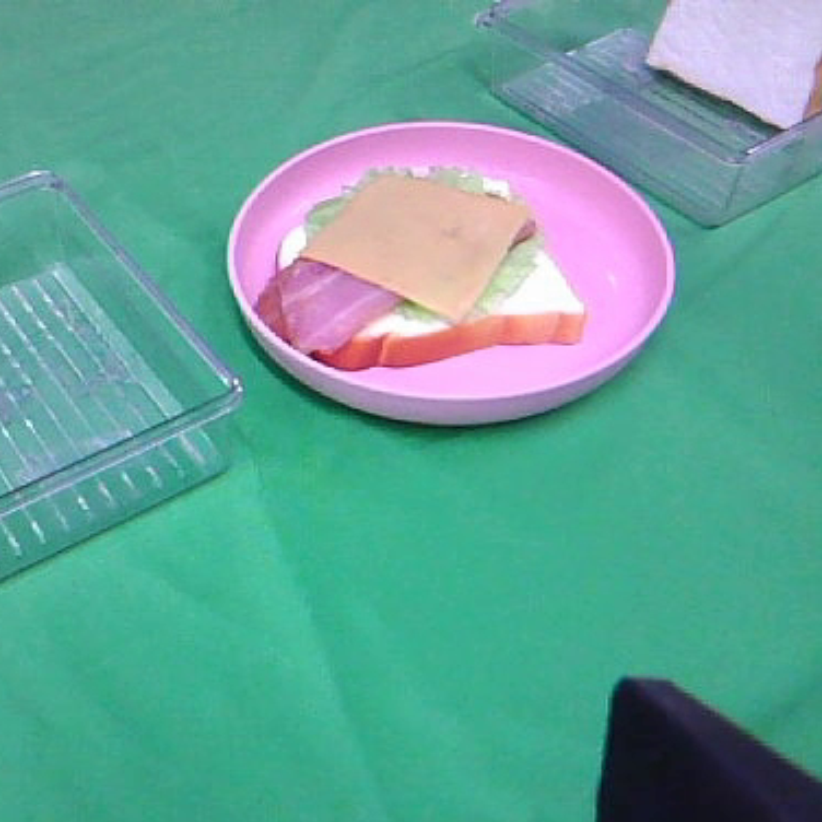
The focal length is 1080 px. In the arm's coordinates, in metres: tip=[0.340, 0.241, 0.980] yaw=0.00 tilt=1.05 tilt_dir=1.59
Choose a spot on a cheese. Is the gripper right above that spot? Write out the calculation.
Cheese: at (423, 239)
Where the gripper would land: below the picture
Offset right in the picture ≈ 0.076 m
Offset up in the picture ≈ 0.369 m
Picture right, in the arm's axes = (cos(yaw), sin(yaw)) = (cos(0.00), sin(0.00)) = (1.000, 0.000)
Picture up, in the arm's axes = (-sin(yaw), cos(yaw)) = (0.000, 1.000)
Move = offset right * picture right + offset up * picture up = 0.076 * (1.000, 0.000) + 0.369 * (0.000, 1.000) = (0.076, 0.369) m
New position = tip + move = (0.340, 0.241) + (0.076, 0.369) = (0.416, 0.610) m
Distance to move = sqrt(0.076^2 + 0.369^2) = 0.377 m
Lined up (within 0.02 m)? 0.377 >= 0.02, so no
